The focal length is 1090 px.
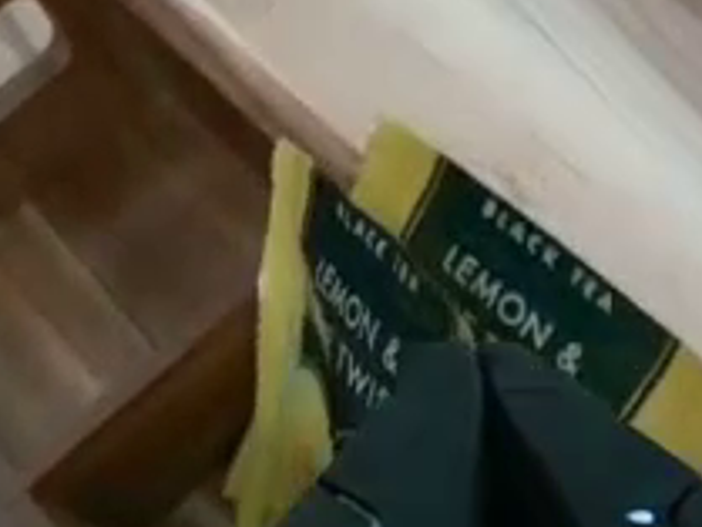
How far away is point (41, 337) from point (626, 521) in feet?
0.58

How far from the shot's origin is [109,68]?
0.23m

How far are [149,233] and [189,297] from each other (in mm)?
18

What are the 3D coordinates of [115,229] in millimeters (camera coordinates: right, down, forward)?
(-50, -7, 233)

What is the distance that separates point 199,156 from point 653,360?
0.411 ft

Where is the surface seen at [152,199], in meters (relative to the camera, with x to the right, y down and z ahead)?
(-0.042, -0.014, 0.235)

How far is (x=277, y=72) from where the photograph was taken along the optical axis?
0.25 metres

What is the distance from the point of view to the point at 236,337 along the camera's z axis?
0.18 metres

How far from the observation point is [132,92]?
232mm

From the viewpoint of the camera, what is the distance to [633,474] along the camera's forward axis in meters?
0.08

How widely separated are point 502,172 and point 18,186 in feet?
0.33

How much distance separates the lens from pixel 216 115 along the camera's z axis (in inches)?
8.73

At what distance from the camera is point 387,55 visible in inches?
9.65

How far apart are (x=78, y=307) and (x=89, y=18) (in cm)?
5.9

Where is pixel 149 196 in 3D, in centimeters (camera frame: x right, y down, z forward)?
(-4.3, -1.5, 23.5)

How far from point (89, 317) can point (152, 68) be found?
0.173 feet

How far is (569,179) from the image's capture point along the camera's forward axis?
0.22 meters

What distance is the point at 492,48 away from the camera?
0.24m
